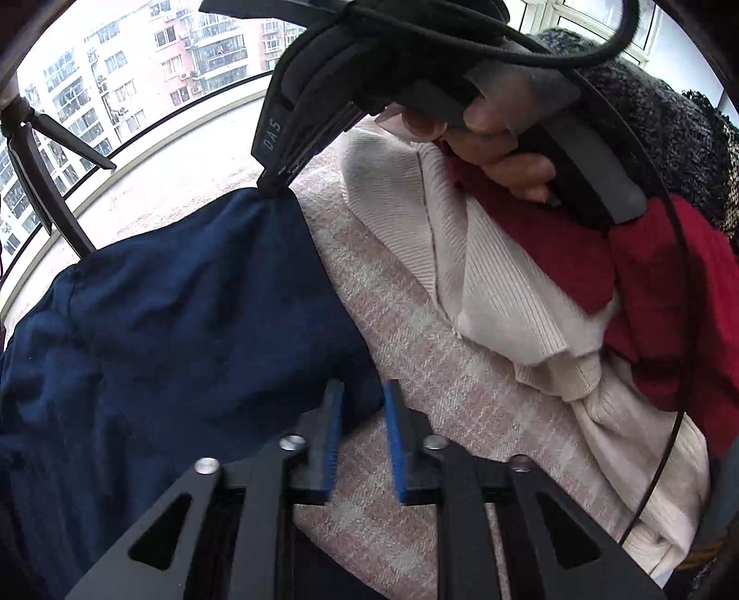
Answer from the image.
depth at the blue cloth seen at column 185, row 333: 13.4 cm
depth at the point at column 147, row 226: 18.0 cm
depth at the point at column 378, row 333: 15.9 cm
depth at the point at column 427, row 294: 16.7 cm
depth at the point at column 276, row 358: 13.4 cm
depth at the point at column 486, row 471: 6.7 cm
